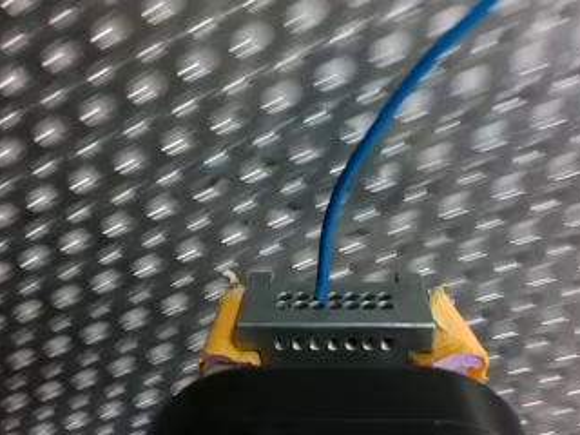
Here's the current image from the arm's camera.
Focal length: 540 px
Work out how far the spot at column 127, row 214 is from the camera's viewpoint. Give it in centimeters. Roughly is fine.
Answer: 21 cm
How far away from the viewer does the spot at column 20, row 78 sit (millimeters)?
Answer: 192 mm
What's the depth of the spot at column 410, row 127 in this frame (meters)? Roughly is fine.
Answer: 0.18 m
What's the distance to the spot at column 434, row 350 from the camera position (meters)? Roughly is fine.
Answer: 0.11 m
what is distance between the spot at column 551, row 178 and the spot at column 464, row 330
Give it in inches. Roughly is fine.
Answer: 4 in
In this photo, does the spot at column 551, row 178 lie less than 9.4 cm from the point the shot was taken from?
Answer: no
